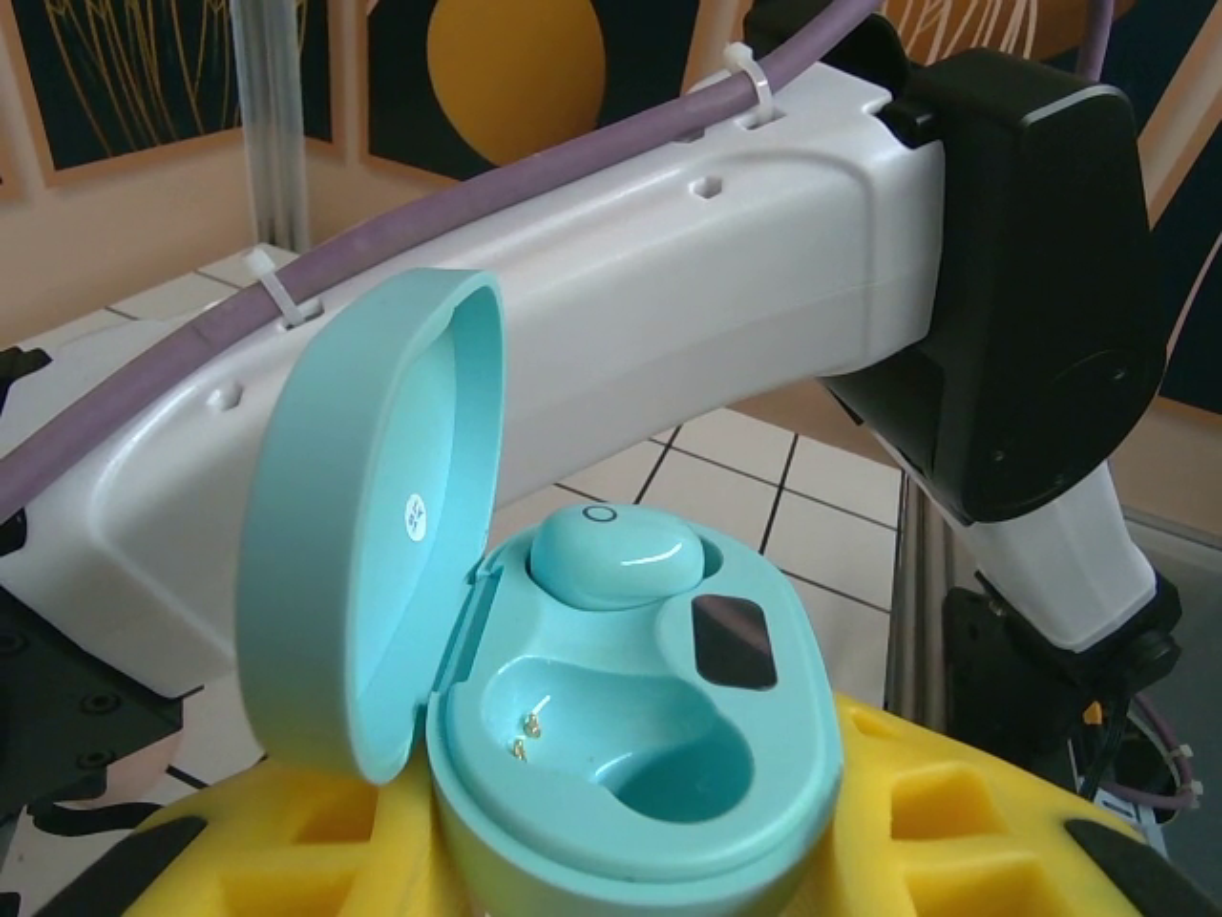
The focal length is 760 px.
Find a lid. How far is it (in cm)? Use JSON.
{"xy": [354, 533], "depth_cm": 6.0}
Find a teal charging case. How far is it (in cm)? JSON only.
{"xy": [608, 679], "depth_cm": 8.0}
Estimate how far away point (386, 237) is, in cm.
14.5
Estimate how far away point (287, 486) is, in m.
0.062
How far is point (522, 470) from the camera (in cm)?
15.6
